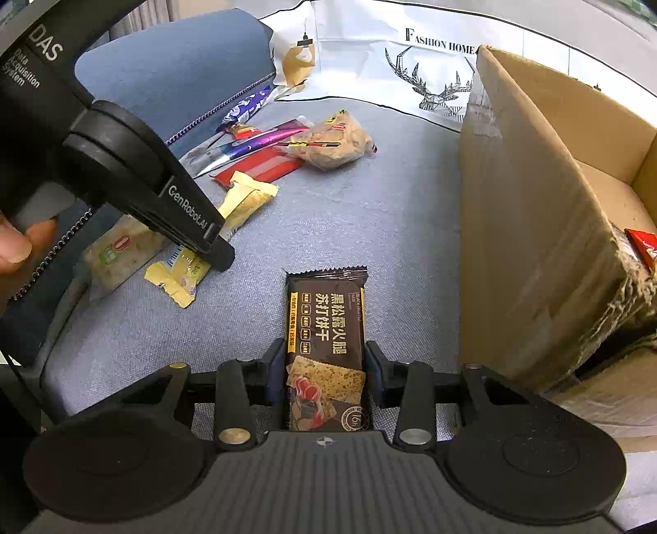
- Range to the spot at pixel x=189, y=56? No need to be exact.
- roughly 10 inches
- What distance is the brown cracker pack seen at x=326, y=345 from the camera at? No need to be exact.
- roughly 5 inches
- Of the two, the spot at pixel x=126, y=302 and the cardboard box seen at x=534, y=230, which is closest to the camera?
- the cardboard box seen at x=534, y=230
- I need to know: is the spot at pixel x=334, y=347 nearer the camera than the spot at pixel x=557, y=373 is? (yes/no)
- no
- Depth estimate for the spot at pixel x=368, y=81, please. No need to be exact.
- roughly 18 inches
